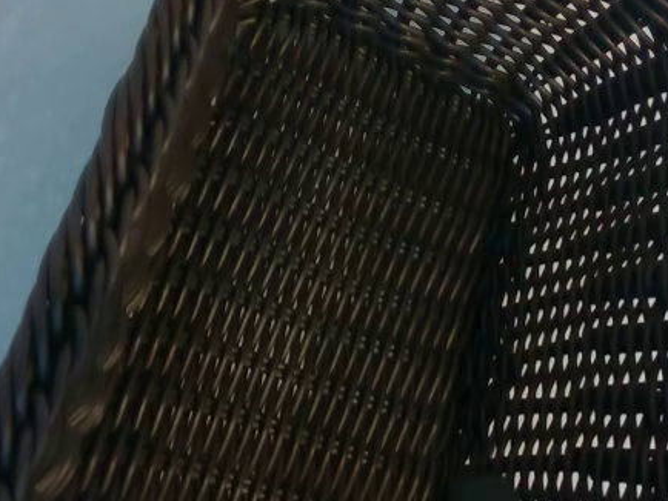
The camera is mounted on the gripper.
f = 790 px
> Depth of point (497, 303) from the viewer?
Roughly 32.0 cm.
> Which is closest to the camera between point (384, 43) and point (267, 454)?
Point (267, 454) is in front.
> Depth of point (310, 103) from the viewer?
It's roughly 31.0 cm from the lens.
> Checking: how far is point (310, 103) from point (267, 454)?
Somewhere around 13.3 cm.
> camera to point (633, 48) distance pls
29.7 cm or so.
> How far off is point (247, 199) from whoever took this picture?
Depth: 29.1 cm.
